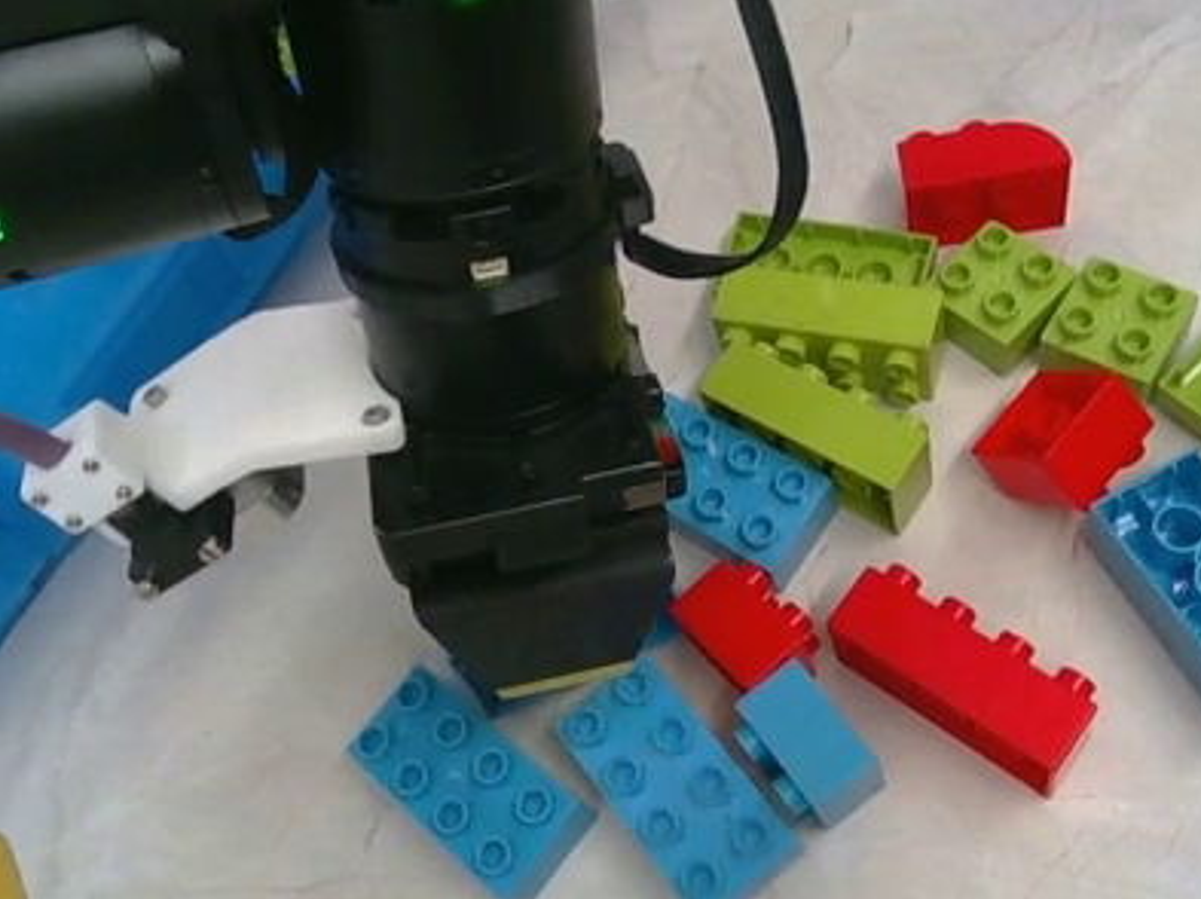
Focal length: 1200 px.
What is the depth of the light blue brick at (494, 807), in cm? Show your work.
True span ≈ 6.5 cm
Edges: (383, 708), (558, 865)
Span in the image = √((558 − 383)² + (865 − 708)²) = 235 px
Depth = focal length × true span ÷ span in the image = 1200 × 6.5 ÷ 235 = 33.2 cm
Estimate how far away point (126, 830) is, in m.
0.36
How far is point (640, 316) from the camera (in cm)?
39.5
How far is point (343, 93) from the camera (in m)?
0.21
